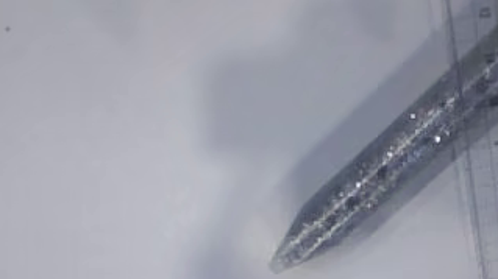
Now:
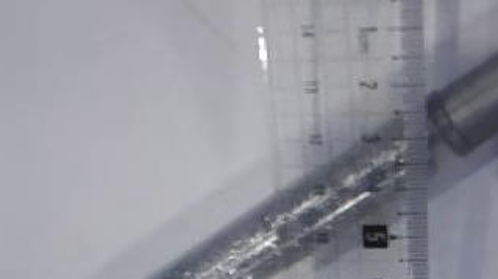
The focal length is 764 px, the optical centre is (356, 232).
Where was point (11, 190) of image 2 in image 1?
[190, 124]
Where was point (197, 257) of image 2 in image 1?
[384, 143]
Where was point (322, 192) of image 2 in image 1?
[491, 60]
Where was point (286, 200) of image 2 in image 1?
[461, 73]
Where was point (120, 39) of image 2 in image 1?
out of view
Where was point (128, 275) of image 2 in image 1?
[307, 180]
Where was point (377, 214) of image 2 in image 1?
out of view
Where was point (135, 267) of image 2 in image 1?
[313, 172]
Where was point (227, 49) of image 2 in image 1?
out of view
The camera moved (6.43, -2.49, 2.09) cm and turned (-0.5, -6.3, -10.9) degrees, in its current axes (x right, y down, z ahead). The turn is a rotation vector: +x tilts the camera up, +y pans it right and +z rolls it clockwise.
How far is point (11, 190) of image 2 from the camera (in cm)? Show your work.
Same point in image 1: (190, 124)
Lens distortion: small
With the camera's turn undone = (190, 124) rotated by (0.5, 6.3, 10.9) degrees = (299, 98)
Shift in x = 299 - 11 = 288 px
Pixels from centre = 299 - 356 = -57 px
Depth = (focal length * move right - pixels from centre * move ahead) / shift = (764 * 6.43 - (-57) * 2.09) / 288 = (4912.52 - (-119.13)) / 288 = 5031.65 / 288 = 17.5 cm
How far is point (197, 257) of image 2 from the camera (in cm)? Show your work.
Same point in image 1: (384, 143)
Lens distortion: small
With the camera's turn undone = (384, 143) rotated by (0.5, 6.3, 10.9) degrees = (486, 150)
Shift in x = 486 - 197 = 289 px
Pixels from centre = 486 - 356 = 130 px
Depth = (focal length * move right - pixels from centre * move ahead) / shift = (764 * 6.43 - 130 * 2.09) / 289 = (4912.52 - 271.7) / 289 = 4640.82 / 289 = 16.1 cm
